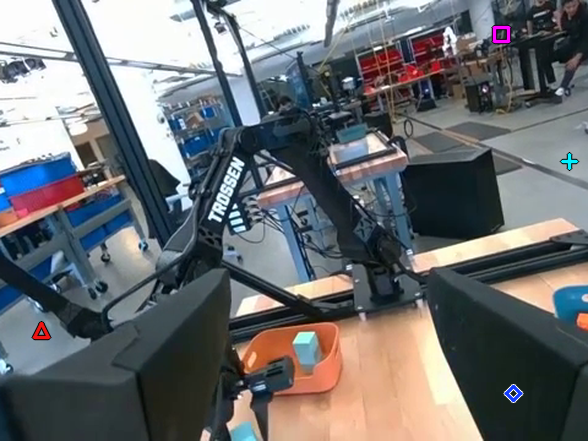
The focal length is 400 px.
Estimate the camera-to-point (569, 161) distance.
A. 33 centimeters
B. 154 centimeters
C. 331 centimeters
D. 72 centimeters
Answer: C
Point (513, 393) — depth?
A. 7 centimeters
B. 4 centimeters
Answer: A
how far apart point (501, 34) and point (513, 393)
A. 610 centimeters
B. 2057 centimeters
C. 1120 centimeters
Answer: A
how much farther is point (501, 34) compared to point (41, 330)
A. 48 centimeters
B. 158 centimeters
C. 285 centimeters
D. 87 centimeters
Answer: B
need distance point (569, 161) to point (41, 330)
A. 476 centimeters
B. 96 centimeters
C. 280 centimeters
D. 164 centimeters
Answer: A
